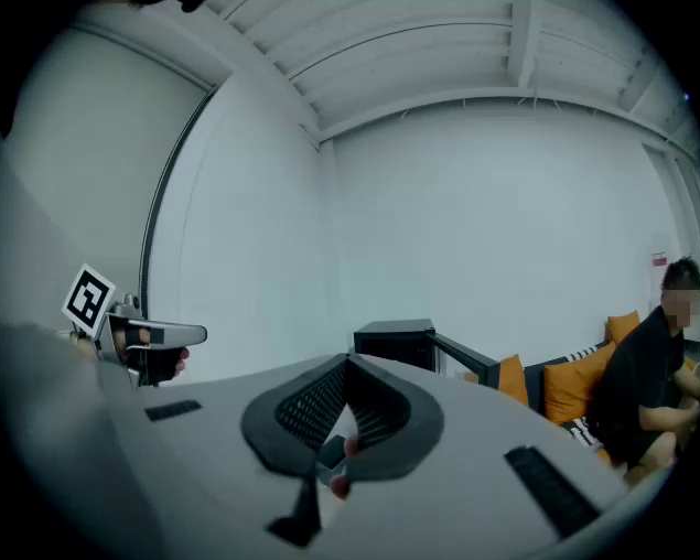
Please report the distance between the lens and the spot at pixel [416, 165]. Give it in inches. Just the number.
40.8
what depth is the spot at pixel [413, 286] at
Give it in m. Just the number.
1.025
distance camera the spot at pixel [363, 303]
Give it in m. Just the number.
1.159
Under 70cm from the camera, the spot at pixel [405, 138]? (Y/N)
N
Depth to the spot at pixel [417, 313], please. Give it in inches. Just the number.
39.6
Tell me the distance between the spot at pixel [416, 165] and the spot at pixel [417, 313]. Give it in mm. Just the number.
1062
